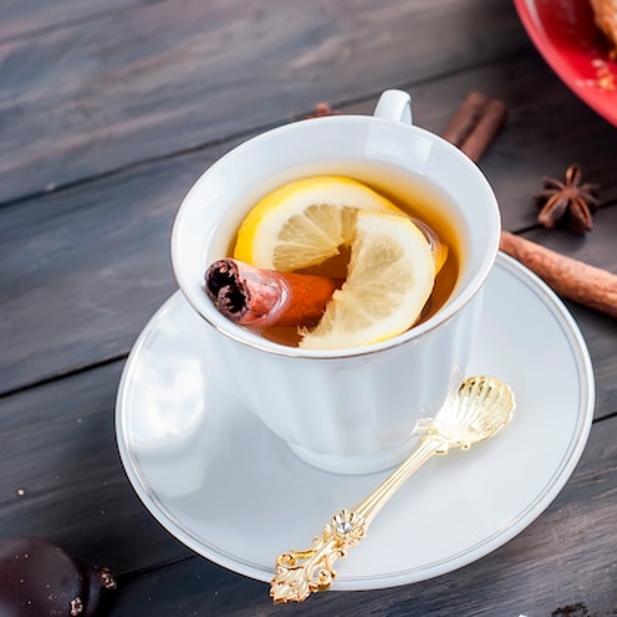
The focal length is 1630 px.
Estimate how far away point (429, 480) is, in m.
0.471
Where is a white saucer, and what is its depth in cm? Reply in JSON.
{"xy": [296, 498], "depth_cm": 46.5}
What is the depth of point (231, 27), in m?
0.659
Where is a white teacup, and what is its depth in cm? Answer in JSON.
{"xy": [352, 379], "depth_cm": 43.7}
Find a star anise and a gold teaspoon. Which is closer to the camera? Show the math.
Star anise: pixel (567, 202), depth ≈ 56.4 cm
Gold teaspoon: pixel (352, 524), depth ≈ 45.0 cm
Comparison: 45.0 < 56.4
Answer: gold teaspoon
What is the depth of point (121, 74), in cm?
63.8
